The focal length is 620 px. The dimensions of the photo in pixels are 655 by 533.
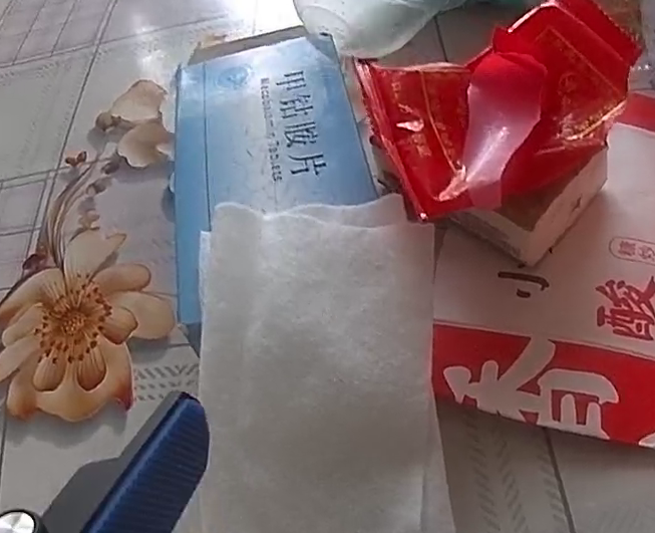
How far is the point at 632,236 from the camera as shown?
0.21 meters

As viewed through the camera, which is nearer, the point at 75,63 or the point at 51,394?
the point at 51,394

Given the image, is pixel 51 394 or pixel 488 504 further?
pixel 51 394

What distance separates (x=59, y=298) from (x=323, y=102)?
0.14 m

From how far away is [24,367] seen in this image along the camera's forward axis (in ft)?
0.74

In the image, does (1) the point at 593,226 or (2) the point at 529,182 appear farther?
(1) the point at 593,226

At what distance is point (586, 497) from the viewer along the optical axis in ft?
0.55

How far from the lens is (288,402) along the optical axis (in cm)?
17.0

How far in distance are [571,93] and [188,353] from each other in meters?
0.17

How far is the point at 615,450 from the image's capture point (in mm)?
174

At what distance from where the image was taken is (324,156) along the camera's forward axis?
21.8cm

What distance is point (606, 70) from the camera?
193 millimetres

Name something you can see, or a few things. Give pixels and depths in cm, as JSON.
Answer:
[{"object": "blue box", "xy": [263, 140], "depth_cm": 22.6}, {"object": "crumpled red wrapper", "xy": [504, 109], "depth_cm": 18.9}, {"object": "big red-and-white bag", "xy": [654, 300], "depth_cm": 19.4}, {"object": "white paper towel", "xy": [323, 441], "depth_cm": 16.7}]

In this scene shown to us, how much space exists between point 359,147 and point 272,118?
3.8 centimetres

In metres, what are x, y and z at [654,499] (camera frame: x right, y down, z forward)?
(0.098, 0.075, 0.163)

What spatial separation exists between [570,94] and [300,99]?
0.10 meters

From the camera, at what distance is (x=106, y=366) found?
0.22 m

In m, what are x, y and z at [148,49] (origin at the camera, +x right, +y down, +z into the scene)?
(-0.105, -0.119, 0.326)
